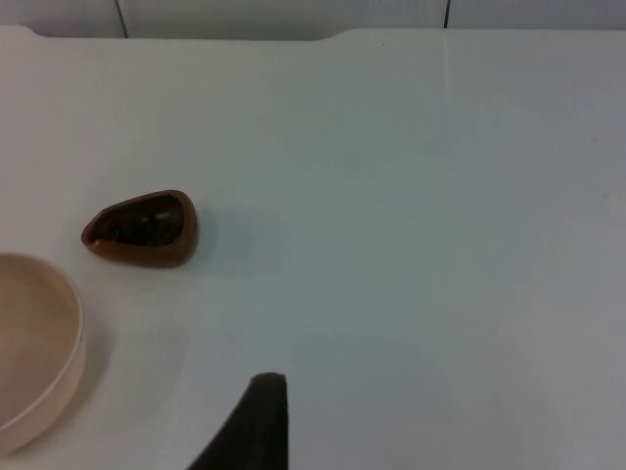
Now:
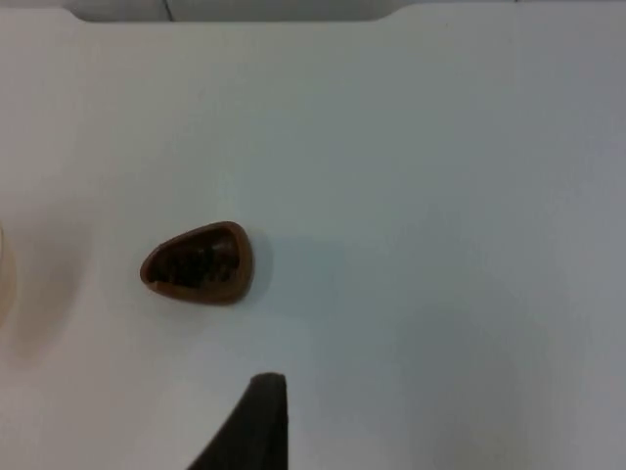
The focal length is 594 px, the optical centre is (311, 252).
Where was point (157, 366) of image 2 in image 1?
[95, 323]
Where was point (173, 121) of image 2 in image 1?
[124, 119]
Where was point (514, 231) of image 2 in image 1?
[446, 201]
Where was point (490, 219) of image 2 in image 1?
[423, 192]
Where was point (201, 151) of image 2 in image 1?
[150, 142]
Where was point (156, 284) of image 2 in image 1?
[98, 243]
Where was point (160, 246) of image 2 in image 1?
[105, 209]
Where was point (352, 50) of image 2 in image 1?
[295, 65]
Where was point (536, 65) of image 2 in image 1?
[459, 77]
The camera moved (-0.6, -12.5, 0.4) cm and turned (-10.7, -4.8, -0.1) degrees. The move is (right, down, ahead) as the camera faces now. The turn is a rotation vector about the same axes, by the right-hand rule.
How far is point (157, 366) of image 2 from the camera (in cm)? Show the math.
Same point in image 1: (95, 323)
Lens distortion: small
With the camera's turn undone = (95, 323) rotated by (10.7, 4.8, 0.1) degrees = (151, 211)
Disparity in y = 211 - 366 = -155 px
Pixels from centre = 211 - 252 = -41 px
Depth = (focal length * move down - pixels from centre * move ahead) / disparity = (594 * (-12.5) - (-41) * 0.4) / (-155) = (-7425 - (-16.4)) / (-155) = -7408.6 / (-155) = 47.8 cm
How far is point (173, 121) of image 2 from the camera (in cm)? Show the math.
Same point in image 1: (124, 119)
Lens distortion: small
With the camera's turn undone = (124, 119) rotated by (10.7, 4.8, 0.1) degrees = (168, 0)
Disparity in y = 0 - 121 = -121 px
Pixels from centre = 0 - 252 = -252 px
Depth = (focal length * move down - pixels from centre * move ahead) / disparity = (594 * (-12.5) - (-252) * 0.4) / (-121) = (-7425 - (-100.8)) / (-121) = -7324.2 / (-121) = 60.5 cm
